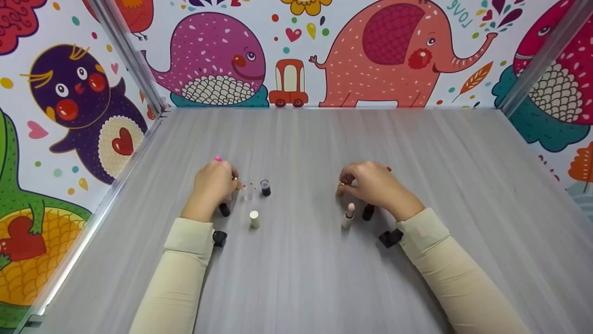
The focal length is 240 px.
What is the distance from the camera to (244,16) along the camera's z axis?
65.6 centimetres

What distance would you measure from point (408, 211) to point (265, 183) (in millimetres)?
311

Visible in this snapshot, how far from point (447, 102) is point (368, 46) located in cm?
36.2

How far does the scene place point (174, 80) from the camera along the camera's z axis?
2.656 ft

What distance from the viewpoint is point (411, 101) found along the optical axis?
0.831m

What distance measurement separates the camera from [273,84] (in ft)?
2.642

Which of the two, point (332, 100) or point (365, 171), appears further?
point (332, 100)

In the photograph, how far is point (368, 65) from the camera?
2.436ft

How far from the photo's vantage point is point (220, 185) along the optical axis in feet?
1.591

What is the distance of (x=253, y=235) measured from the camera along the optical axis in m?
0.534

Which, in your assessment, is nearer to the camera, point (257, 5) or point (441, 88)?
point (257, 5)

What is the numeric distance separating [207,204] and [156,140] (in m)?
0.415

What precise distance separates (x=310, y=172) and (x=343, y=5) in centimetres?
44.2

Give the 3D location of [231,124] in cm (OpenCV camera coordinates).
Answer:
(-21.0, -12.2, 77.4)

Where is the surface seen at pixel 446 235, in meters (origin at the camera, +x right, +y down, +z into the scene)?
(0.248, 0.120, 0.401)

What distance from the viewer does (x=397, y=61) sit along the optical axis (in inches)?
28.70

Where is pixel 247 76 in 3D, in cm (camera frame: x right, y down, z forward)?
(-16.2, -28.1, 78.5)

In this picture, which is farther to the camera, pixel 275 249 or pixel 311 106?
pixel 311 106

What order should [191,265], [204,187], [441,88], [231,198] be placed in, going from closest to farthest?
[191,265] → [204,187] → [231,198] → [441,88]

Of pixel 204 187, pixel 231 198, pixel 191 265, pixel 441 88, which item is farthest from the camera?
pixel 441 88

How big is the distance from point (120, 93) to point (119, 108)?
0.046 meters

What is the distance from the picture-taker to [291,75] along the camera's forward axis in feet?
2.554

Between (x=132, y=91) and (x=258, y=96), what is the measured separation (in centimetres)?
40.0
